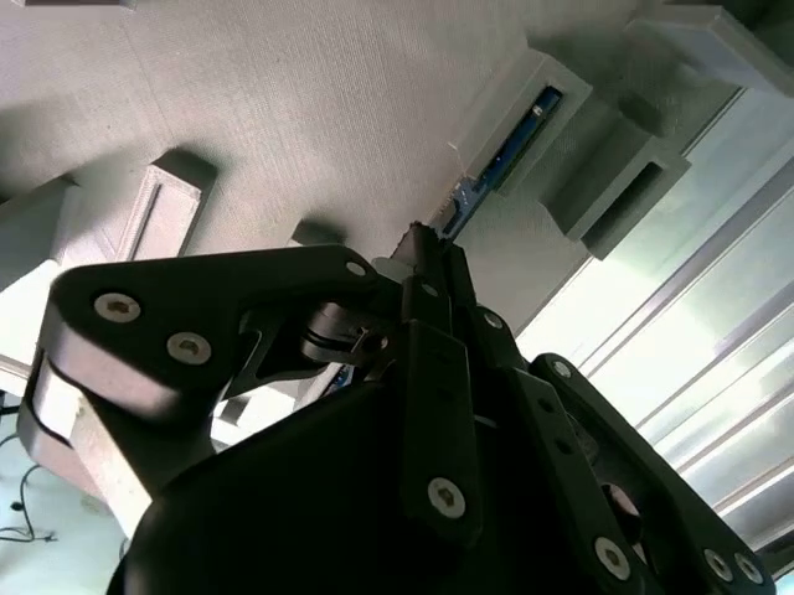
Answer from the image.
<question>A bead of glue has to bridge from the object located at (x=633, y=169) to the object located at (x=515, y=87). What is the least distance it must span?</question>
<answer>2 centimetres.</answer>
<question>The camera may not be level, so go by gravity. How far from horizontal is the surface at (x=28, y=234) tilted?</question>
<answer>89°.</answer>
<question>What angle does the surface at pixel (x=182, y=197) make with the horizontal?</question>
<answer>6°.</answer>
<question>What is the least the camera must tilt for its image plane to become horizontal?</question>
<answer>33°.</answer>
